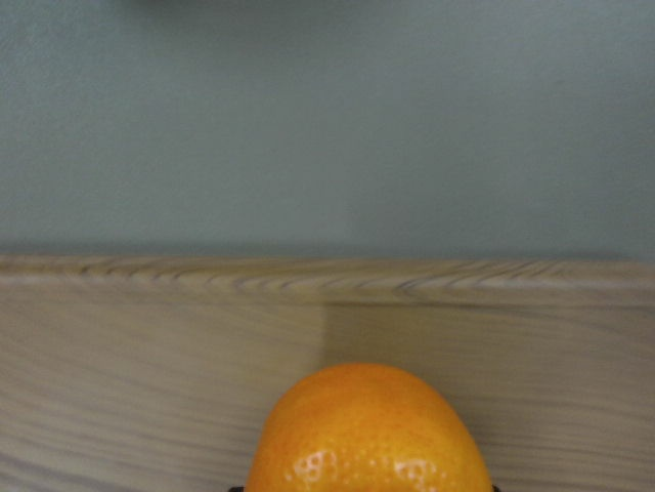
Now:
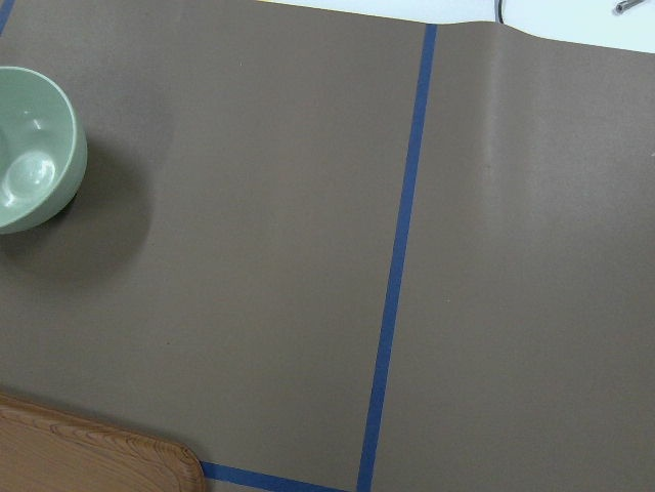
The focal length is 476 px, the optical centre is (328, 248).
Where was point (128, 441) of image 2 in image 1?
[562, 275]
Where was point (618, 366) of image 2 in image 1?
out of view
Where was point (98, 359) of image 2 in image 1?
[425, 147]
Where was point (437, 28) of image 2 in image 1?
out of view
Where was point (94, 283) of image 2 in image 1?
[363, 0]
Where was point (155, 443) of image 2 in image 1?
[609, 267]
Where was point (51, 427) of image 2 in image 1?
[403, 289]
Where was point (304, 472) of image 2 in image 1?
out of view
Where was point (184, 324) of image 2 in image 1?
[577, 38]
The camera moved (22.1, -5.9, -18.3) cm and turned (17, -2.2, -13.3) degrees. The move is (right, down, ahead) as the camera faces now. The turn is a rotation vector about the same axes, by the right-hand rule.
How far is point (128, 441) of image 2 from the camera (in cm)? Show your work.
Same point in image 1: (562, 275)
Lens distortion: small
With the camera's turn undone = (562, 275) rotated by (-17, 2.2, 13.3) degrees = (575, 488)
Parallax in x = 575 - 128 = 447 px
Pixels from centre = 575 - 328 = 247 px
Depth = (focal length × move right - pixels from centre × move ahead) / parallax = (476 × 22.1 - 247 × (-18.3)) / 447 = (10519.6 - (-4520.1)) / 447 = 15039.7 / 447 = 33.6 cm
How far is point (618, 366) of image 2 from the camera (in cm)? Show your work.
Same point in image 1: out of view, so can't triangulate
Depth by eye ≈ 35.1 cm
